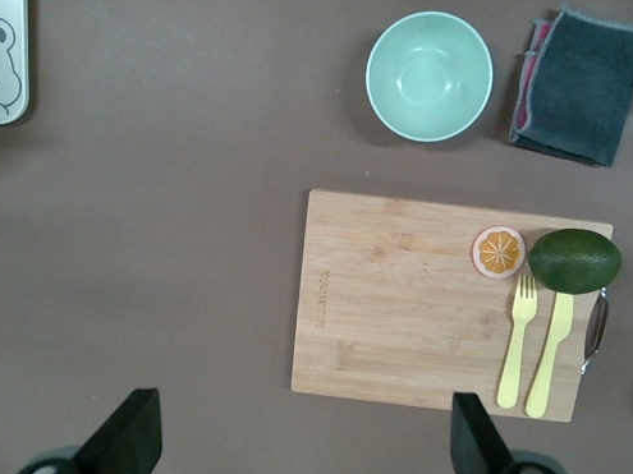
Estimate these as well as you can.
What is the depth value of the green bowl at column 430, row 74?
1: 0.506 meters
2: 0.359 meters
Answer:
1
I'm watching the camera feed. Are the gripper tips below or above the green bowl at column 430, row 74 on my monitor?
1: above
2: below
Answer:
2
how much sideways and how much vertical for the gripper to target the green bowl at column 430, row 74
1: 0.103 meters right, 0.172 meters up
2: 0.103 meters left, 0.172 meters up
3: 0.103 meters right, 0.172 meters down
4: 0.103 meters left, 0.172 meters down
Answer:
1
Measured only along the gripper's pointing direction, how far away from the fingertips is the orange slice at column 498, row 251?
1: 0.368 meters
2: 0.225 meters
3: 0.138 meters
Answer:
1
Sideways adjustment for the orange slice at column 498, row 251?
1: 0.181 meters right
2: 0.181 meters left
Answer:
1
